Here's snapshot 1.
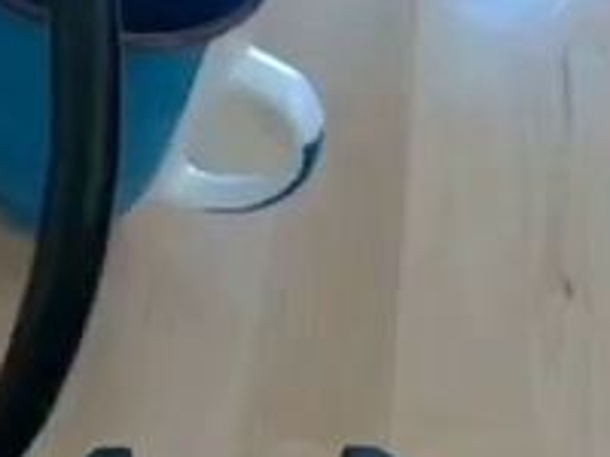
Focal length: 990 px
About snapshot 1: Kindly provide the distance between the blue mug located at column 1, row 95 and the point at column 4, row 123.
0.8 centimetres.
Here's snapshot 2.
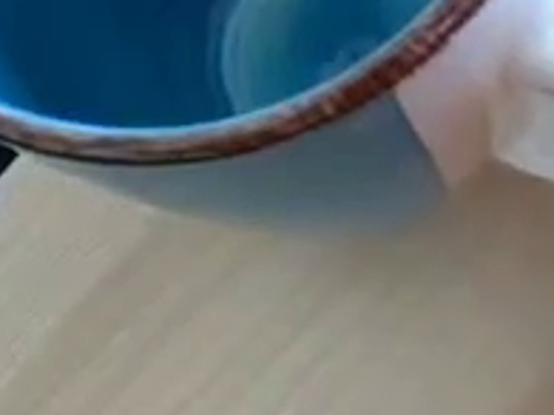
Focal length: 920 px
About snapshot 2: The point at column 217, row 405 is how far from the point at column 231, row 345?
1.3 centimetres.
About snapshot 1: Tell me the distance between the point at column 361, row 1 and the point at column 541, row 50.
8.3 centimetres.
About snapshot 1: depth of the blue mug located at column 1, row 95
25.7 centimetres.
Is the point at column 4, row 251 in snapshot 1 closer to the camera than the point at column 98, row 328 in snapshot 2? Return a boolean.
False
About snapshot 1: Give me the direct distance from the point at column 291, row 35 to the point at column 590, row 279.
15.0 centimetres.
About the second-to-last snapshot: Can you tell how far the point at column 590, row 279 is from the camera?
39.1 centimetres.
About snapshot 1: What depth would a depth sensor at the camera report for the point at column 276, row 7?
42.1 centimetres.
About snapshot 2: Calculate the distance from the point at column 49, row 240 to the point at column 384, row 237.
7.2 centimetres.
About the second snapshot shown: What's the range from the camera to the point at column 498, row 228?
18.8 centimetres.
